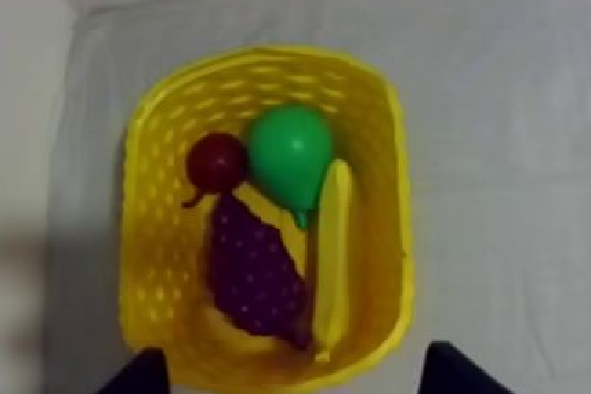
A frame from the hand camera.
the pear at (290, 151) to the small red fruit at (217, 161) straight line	6.3 centimetres
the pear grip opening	6.4 centimetres
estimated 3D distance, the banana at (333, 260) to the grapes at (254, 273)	5.9 centimetres
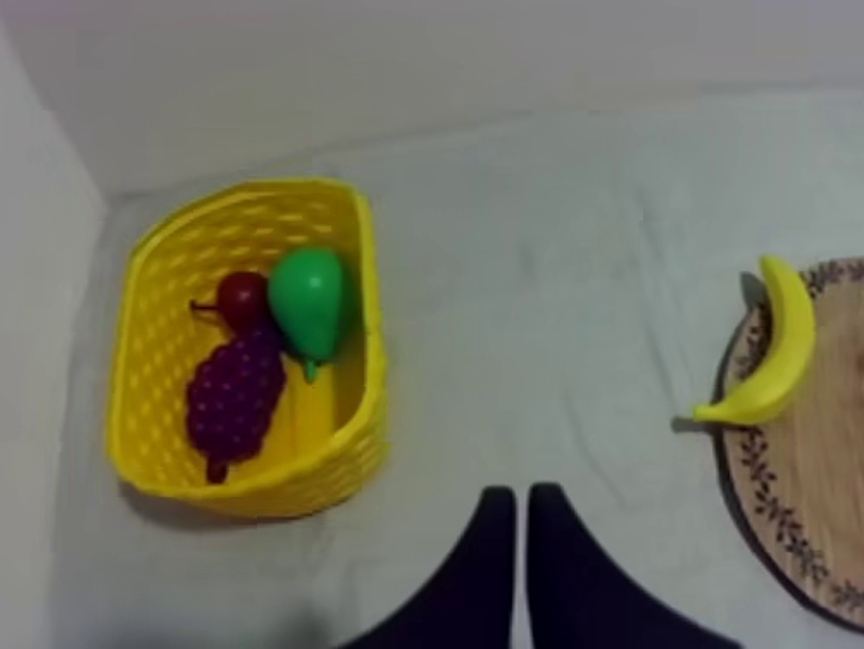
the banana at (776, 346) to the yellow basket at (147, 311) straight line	46.9 centimetres
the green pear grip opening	5.9 centimetres
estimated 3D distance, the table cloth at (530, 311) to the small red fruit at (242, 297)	22.9 centimetres
